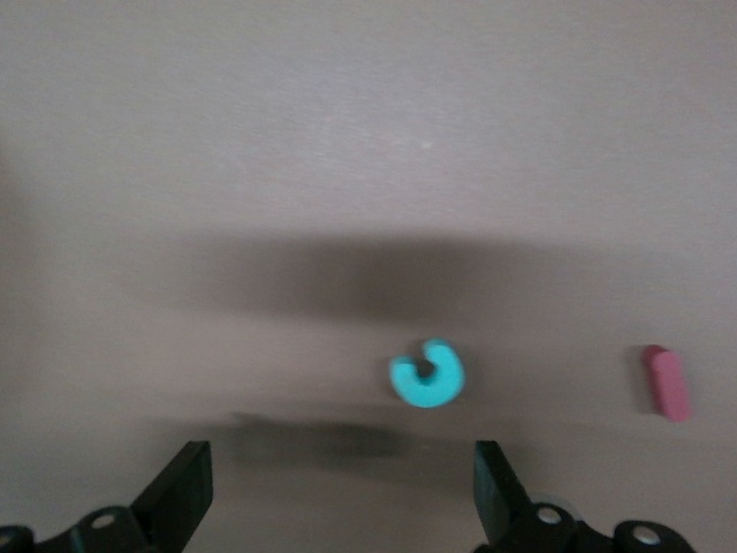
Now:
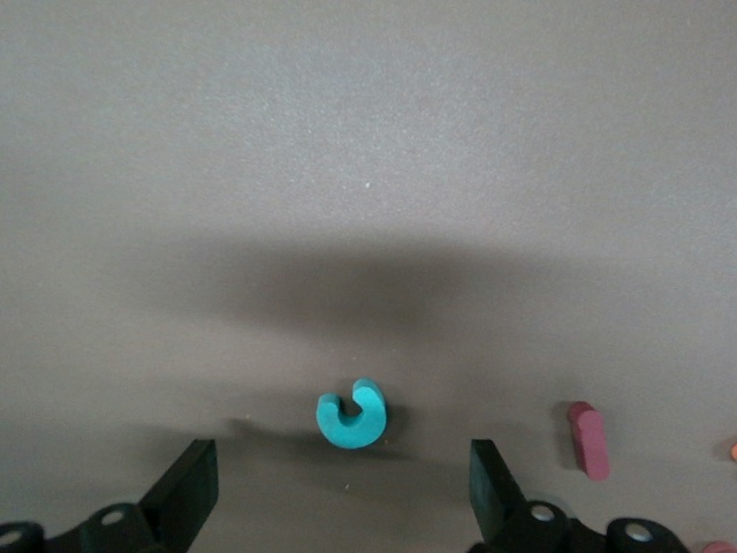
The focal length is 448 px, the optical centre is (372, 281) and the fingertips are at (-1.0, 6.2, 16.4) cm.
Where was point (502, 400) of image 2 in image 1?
[574, 350]
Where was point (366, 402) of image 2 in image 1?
[440, 360]
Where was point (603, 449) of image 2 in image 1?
[682, 390]
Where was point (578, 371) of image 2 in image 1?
[647, 318]
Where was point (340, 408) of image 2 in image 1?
[416, 368]
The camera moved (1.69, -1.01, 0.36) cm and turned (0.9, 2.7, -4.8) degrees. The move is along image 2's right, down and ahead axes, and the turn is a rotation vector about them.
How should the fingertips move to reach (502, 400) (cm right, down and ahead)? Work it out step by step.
Match in image 1: (574, 350)
Lens distortion: small
With the camera's turn undone = (574, 350) rotated by (-0.9, -2.7, 4.8) degrees = (543, 371)
Shift in x = 543 − 502 = 41 px
Pixels from centre = 543 − 372 = 171 px
Depth = (focal length × move right − pixels from centre × move ahead) ÷ shift = (448 × 1.69 − 171 × 0.36) ÷ 41 = (757.12 − 61.56) ÷ 41 = 695.56 ÷ 41 = 17.0 cm
Right of the camera = (x − centre x) × depth ÷ focal length = (502 − 372) × 17.0 ÷ 448 = 4.9 cm
Down from the camera = (y − centre y) × depth ÷ focal length = (400 − 281) × 17.0 ÷ 448 = 4.5 cm
From the fingertips = (right, down, depth) − fingertips = (4.9, 4.5, 17.0) − (-1.0, 6.2, 16.4) = (5.9, -1.7, 0.6) cm
Between the fingers? no
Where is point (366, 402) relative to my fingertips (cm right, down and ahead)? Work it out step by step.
Match in image 1: (440, 360)
Lens distortion: small
With the camera's turn undone = (440, 360) rotated by (-0.9, -2.7, 4.8) degrees = (412, 371)
Shift in x = 412 − 366 = 46 px
Pixels from centre = 412 − 372 = 40 px
Depth = (focal length × move right − pixels from centre × move ahead) ÷ shift = (448 × 1.69 − 40 × 0.36) ÷ 46 = (757.12 − 14.4) ÷ 46 = 742.72 ÷ 46 = 16.1 cm
Right of the camera = (x − centre x) × depth ÷ focal length = (366 − 372) × 16.1 ÷ 448 = -0.2 cm
Down from the camera = (y − centre y) × depth ÷ focal length = (402 − 281) × 16.1 ÷ 448 = 4.3 cm
From the fingertips = (right, down, depth) − fingertips = (-0.2, 4.3, 16.1) − (-1.0, 6.2, 16.4) = (0.8, -1.9, -0.3) cm
Between the fingers? no
